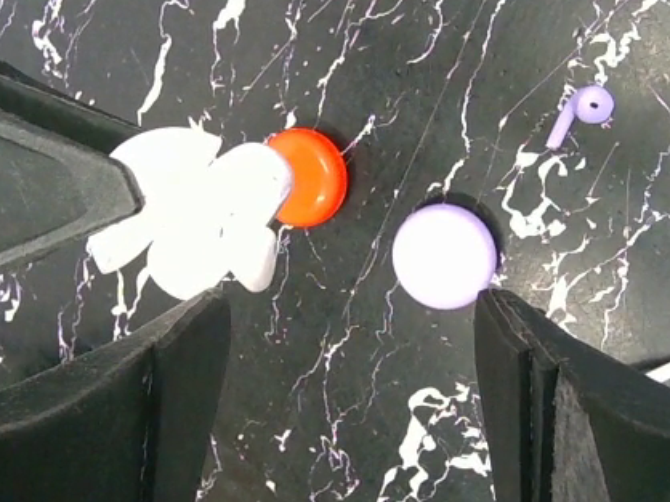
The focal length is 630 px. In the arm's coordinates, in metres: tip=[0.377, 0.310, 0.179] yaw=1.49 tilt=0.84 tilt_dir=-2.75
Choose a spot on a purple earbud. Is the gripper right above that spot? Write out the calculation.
Purple earbud: at (593, 103)
Spot straight below the gripper: (514, 219)
Gap right in the picture ≈ 0.034 m
Gap up in the picture ≈ 0.052 m
Picture right, in the arm's axes = (cos(yaw), sin(yaw)) = (cos(1.49), sin(1.49)) = (0.081, 0.997)
Picture up, in the arm's axes = (-sin(yaw), cos(yaw)) = (-0.997, 0.081)
Move = gap right × picture right + gap up × picture up = 0.034 × (0.081, 0.997) + 0.052 × (-0.997, 0.081) = (-0.049, 0.038) m
New position = tip + move = (0.377, 0.310) + (-0.049, 0.038) = (0.328, 0.348) m
Length of the move = √((-0.049)² + 0.038²) = 0.062 m
Lined up (within 0.02 m)? 0.062 ≥ 0.02, so no
